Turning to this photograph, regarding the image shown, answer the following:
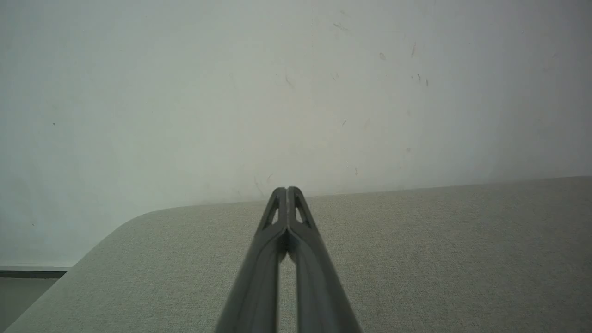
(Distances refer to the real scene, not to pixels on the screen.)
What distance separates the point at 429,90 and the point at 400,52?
10.7cm

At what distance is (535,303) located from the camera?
7.77 inches

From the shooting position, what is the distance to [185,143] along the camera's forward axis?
55.1 cm

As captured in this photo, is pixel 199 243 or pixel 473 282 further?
pixel 199 243

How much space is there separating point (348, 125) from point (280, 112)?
157mm

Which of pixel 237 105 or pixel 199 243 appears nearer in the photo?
pixel 199 243

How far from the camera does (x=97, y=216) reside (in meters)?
0.65

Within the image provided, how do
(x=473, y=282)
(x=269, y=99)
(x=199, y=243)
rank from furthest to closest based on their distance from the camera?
1. (x=269, y=99)
2. (x=199, y=243)
3. (x=473, y=282)

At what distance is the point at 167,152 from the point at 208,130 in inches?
4.98

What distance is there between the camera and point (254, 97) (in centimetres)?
50.1

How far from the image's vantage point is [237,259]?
1.034ft

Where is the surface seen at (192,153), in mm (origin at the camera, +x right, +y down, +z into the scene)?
(-255, -15, 562)

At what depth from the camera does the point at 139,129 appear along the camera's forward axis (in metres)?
0.54

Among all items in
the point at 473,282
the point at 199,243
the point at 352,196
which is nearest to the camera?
the point at 473,282

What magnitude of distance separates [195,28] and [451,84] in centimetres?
54.4

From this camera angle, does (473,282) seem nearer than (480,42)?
Yes

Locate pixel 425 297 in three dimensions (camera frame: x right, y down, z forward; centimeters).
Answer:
(13.2, 13.9, 22.3)

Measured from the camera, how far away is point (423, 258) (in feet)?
0.88

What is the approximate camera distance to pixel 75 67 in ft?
1.56

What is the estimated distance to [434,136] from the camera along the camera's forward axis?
0.53 m

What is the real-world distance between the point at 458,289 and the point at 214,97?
0.52 metres

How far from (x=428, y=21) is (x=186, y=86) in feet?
1.69

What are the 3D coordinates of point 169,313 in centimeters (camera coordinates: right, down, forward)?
(-14.3, 17.6, 25.2)
